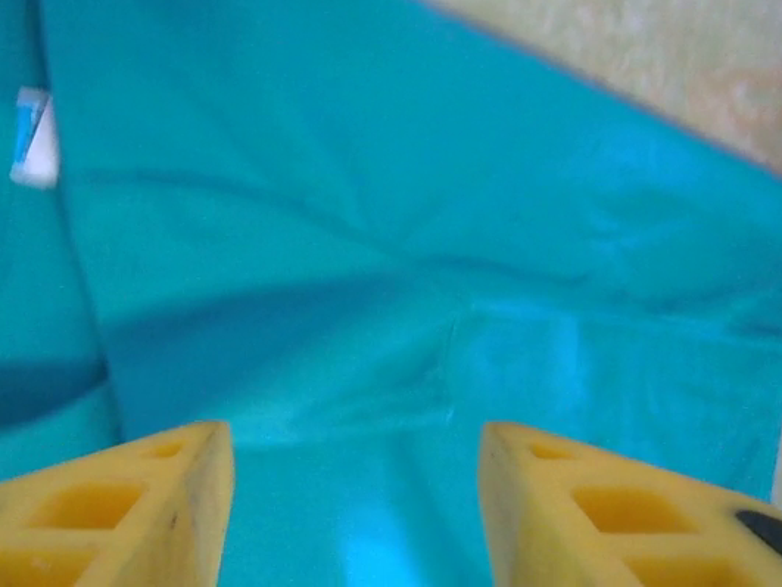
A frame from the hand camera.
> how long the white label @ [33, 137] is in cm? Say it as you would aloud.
three centimetres
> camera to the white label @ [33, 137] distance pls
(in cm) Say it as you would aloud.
seventeen centimetres
